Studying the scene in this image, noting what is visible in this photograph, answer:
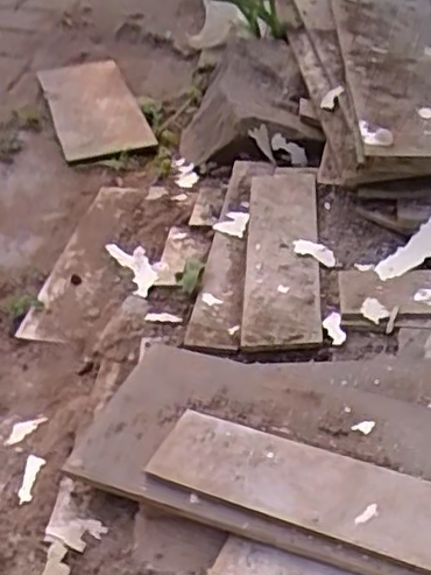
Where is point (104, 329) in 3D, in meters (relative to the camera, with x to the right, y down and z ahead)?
(-0.113, 0.044, 0.757)

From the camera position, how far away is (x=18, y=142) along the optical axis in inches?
44.61

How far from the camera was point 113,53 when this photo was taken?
4.728 ft

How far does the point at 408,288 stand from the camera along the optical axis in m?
0.699

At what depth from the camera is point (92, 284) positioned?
0.832m

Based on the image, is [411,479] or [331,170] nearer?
[411,479]

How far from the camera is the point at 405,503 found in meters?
0.491

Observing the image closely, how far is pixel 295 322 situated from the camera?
68.8 cm

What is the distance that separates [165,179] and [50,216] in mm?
165

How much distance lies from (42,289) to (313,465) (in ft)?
1.419

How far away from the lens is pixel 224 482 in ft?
1.743

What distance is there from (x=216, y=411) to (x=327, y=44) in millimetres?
714

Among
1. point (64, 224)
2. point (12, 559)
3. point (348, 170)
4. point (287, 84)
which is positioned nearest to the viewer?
point (12, 559)

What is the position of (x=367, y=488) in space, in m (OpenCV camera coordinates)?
(0.108, 0.143, 0.505)

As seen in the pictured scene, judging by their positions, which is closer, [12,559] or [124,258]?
[12,559]

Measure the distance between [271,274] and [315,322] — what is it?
8.5cm

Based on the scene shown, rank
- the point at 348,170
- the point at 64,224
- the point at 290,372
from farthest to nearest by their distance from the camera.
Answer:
the point at 64,224 → the point at 348,170 → the point at 290,372

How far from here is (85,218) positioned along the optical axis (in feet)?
3.197

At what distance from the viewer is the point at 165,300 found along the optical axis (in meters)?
0.783

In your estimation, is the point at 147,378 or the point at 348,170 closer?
the point at 147,378

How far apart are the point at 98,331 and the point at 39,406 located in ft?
0.340

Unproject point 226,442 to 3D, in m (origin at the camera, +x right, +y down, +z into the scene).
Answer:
(0.008, 0.120, 0.560)

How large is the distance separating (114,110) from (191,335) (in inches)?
24.90
